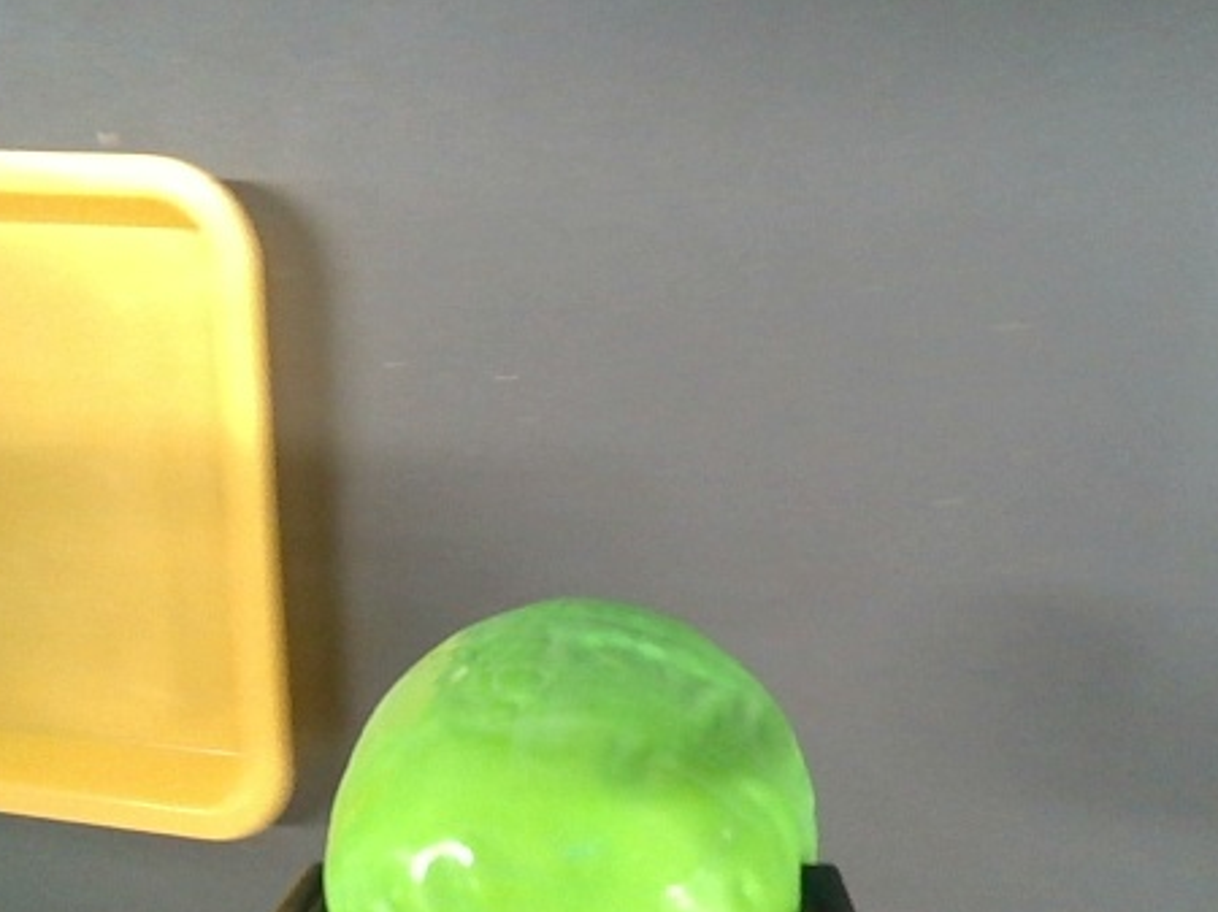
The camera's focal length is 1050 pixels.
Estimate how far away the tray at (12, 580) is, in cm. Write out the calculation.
Actual span ≈ 26.1 cm
Opposite edges: (18, 155), (18, 813)
Span in the image = 813 - 155 = 658 px
Distance from the camera = focal length × actual span / span in the image = 1050 × 26.1 / 658 = 41.6 cm
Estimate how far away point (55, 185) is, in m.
0.366
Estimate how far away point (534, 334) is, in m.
0.375
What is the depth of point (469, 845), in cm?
13.3
